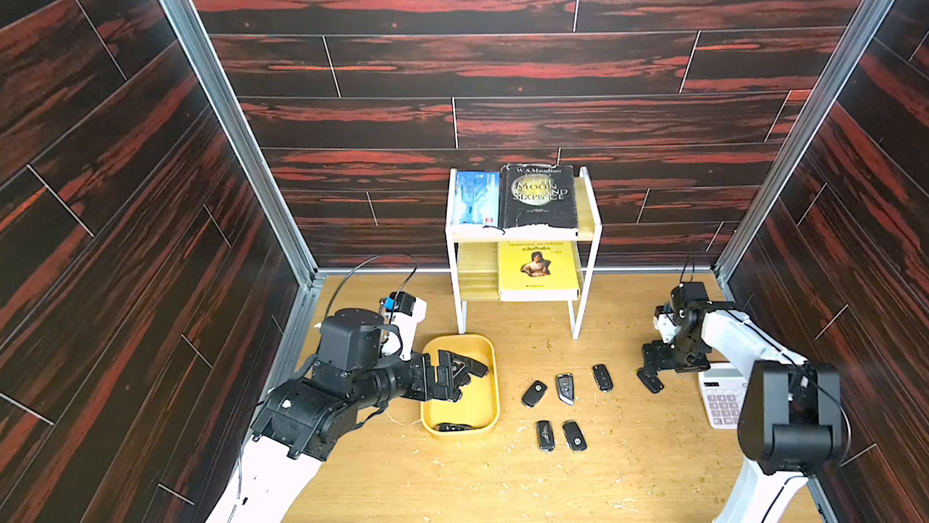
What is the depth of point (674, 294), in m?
0.845
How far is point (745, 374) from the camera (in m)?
0.590
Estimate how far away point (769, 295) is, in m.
1.065
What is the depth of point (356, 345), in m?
0.492
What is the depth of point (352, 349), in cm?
48.5
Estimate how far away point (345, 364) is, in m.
0.481
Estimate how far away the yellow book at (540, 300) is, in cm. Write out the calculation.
Opposite edges: (500, 301), (579, 298)
Physical size ≈ 17.1 cm
Size in the image = √((579 - 500)² + (301 - 298)²) = 79 px
Focal length ≈ 430 px
Depth = focal length · physical size / size in the image = 430 · 17.1 / 79 = 93.1 cm
